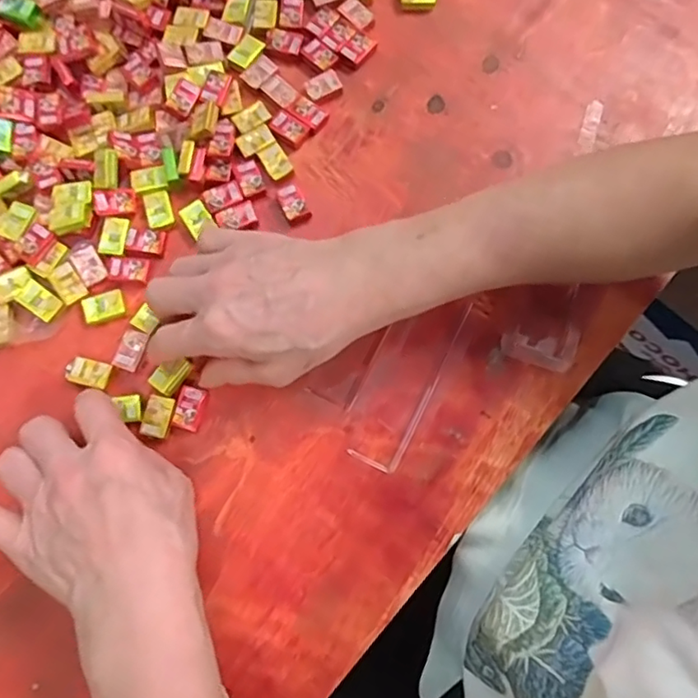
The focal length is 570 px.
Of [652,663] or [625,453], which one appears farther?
[625,453]

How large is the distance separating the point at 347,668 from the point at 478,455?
145mm

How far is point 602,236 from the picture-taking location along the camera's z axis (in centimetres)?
28.9

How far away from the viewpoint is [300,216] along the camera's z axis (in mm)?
388

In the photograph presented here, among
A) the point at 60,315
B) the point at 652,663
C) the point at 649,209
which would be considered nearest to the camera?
the point at 652,663

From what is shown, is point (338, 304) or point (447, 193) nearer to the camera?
point (338, 304)

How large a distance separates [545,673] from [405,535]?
4.23 inches

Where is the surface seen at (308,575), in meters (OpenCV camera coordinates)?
(-0.024, 0.134, 0.339)

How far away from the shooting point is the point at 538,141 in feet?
1.322

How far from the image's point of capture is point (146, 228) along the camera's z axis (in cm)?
38.5

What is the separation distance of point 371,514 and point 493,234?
177mm

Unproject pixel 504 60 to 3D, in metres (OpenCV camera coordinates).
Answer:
(0.114, -0.211, 0.421)

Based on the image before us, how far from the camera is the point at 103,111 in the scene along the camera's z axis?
404 millimetres

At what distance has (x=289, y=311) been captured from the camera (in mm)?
299

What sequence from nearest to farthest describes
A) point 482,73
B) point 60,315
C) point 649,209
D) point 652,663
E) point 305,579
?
point 652,663
point 649,209
point 305,579
point 60,315
point 482,73

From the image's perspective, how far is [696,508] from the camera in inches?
10.39

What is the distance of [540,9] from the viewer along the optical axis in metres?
0.429

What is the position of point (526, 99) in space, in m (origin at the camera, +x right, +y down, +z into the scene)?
(0.127, -0.179, 0.413)

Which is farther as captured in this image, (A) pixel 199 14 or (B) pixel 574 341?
(A) pixel 199 14

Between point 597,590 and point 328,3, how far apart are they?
1.387ft

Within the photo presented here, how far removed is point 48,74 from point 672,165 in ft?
1.320

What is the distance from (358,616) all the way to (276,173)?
11.37 inches

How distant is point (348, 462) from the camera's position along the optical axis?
35.5 cm
